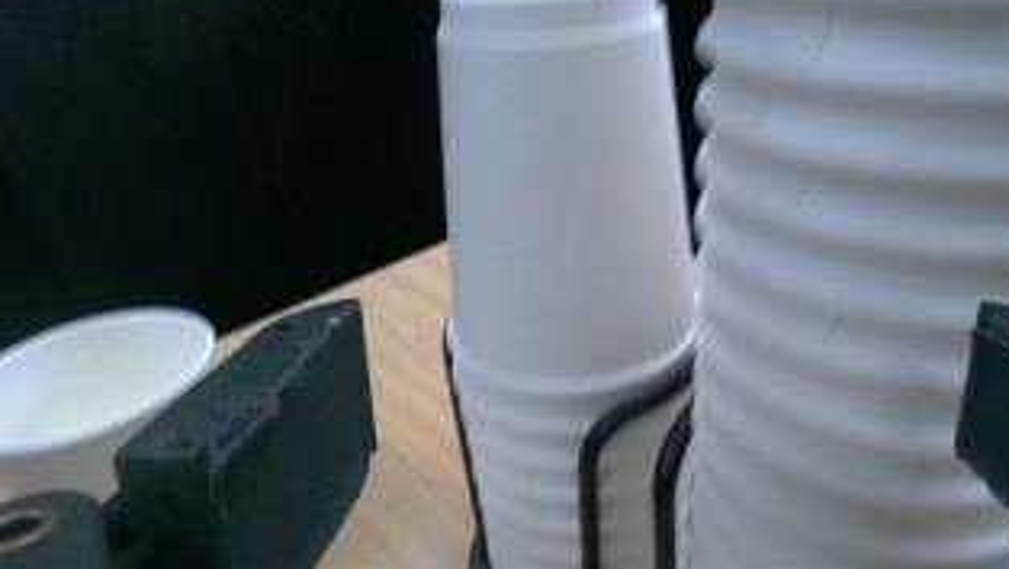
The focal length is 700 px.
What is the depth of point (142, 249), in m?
1.073
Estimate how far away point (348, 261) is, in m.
1.292
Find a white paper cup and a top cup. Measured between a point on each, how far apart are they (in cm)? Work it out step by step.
White paper cup: at (43, 413), depth ≈ 27.7 cm
Top cup: at (567, 223), depth ≈ 19.1 cm
Offset across the image ≈ 22.4 cm
Depth offset = 27.7 - 19.1 = 8.6 cm
Straight-line distance = sqrt(offset across the image^2 + depth offset^2) = sqrt(22.4^2 + 8.6^2) = 24.0 cm
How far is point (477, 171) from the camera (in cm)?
19.2
